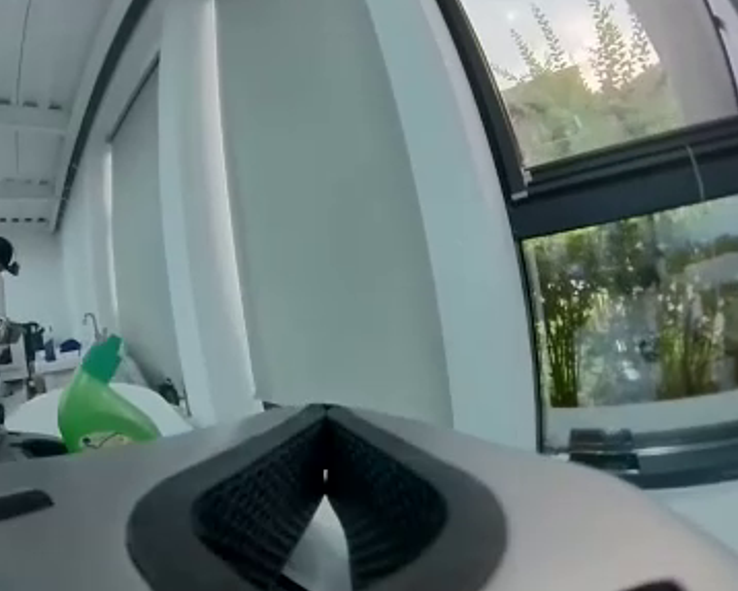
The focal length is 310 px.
In terms of depth, which comes first from the camera: point [211, 235] or point [504, 279]?
Point [504, 279]
Tell me if the bottle @ [95, 406] is beyond 100 mm from the camera.
Yep
how far away is point [209, 174] from the camera in this shot
965 mm
What distance is there between the bottle @ [95, 406] and point [258, 204]?
823 mm
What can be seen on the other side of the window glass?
Green plants are outside, beyond the window glass.
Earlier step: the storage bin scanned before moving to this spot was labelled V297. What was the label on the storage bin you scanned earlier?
The storage bin was labelled V297.
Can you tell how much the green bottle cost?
No, I can't tell its price from this picture.
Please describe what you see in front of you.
I see my gripper in the foreground, a green bottle on the left, pale blinds or panels along a white wall, and a dark-framed window on the right with plants outside.
